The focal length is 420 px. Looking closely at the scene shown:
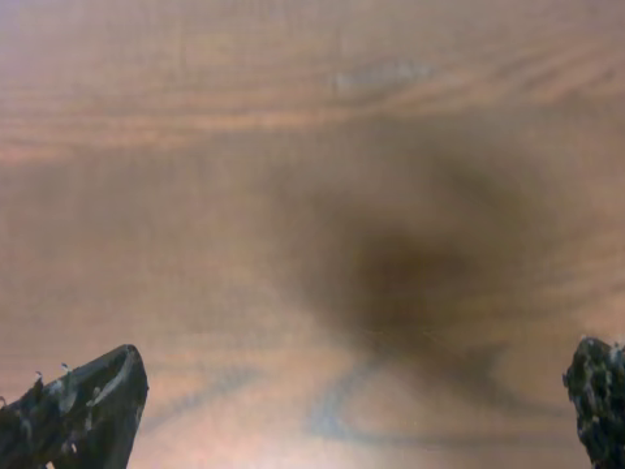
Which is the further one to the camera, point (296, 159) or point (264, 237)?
point (296, 159)

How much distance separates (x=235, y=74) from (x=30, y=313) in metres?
0.24

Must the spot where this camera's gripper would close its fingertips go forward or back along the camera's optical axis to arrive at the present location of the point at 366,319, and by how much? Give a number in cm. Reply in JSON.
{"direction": "forward", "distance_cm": 17.8}

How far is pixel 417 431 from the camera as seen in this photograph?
24.4 cm

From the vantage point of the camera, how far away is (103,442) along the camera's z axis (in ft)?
0.29

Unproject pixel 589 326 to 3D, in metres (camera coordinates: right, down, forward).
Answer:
(0.176, 0.058, 0.253)

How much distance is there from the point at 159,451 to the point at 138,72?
30.2cm

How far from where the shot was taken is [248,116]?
347 mm

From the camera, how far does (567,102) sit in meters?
0.32

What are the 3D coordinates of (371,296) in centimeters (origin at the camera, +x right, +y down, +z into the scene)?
(4.0, 4.1, 27.8)

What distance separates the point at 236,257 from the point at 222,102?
139mm

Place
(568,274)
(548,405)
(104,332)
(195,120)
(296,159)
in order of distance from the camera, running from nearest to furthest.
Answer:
(548,405) → (568,274) → (104,332) → (296,159) → (195,120)

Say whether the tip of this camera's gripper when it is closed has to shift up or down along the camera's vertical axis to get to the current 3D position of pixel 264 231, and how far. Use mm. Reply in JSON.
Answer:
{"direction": "up", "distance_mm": 37}

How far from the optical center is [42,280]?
1.024 ft

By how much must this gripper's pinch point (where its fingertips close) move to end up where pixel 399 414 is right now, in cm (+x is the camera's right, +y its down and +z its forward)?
(4.4, 7.3, 15.4)

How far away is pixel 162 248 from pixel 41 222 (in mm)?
99

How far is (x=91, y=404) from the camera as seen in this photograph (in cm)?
8.0

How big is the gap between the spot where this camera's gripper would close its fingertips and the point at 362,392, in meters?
0.17

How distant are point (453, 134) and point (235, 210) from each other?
17.6 centimetres

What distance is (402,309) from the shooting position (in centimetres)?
27.2

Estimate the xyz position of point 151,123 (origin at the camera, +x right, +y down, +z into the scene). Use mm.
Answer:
(-130, -91, 356)

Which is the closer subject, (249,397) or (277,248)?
(249,397)

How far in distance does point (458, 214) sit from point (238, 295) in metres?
0.16

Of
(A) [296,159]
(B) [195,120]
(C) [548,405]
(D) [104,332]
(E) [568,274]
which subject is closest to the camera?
(C) [548,405]

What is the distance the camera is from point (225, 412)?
263 mm

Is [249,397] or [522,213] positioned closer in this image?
[249,397]

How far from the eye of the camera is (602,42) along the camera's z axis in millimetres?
336
